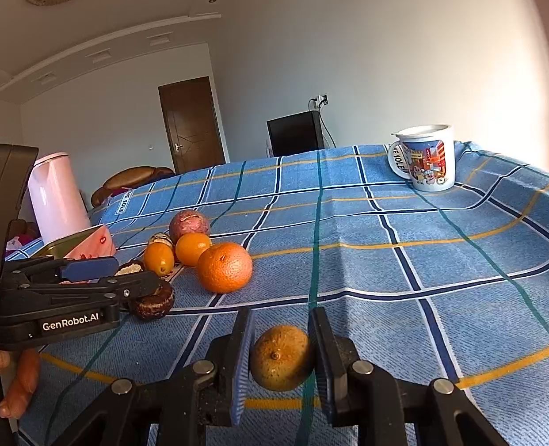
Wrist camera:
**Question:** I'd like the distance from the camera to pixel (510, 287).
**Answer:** 13.5 centimetres, roughly.

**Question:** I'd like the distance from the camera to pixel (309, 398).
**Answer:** 10.9 centimetres from the camera.

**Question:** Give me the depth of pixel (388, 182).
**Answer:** Somewhere near 44.3 centimetres.

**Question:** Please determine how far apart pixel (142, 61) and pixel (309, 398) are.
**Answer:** About 496.3 centimetres apart.

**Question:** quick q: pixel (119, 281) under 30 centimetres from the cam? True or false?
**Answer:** True.

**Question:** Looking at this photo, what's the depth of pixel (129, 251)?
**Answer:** Approximately 35.7 centimetres.

